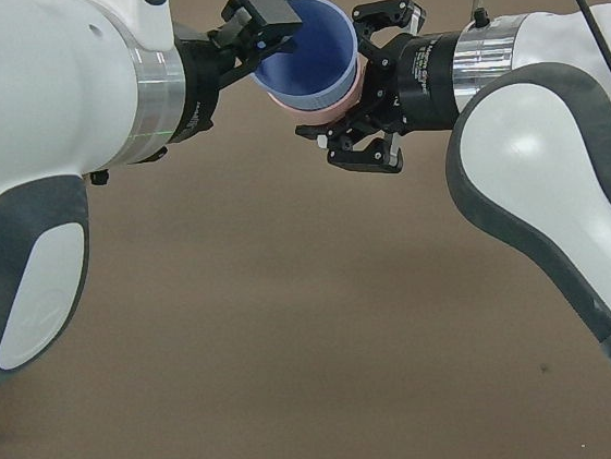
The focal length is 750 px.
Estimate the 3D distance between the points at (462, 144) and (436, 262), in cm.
46.3
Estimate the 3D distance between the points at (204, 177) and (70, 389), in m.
0.273
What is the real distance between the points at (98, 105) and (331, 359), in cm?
56.1
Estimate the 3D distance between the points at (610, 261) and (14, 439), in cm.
74.0
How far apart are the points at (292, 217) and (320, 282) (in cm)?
8.1
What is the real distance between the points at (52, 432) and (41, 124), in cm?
64.6
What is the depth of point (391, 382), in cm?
83.5
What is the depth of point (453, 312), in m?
0.842
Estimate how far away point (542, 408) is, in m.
0.830
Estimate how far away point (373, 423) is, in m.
0.831
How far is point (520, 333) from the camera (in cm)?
84.0
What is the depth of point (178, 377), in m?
0.838
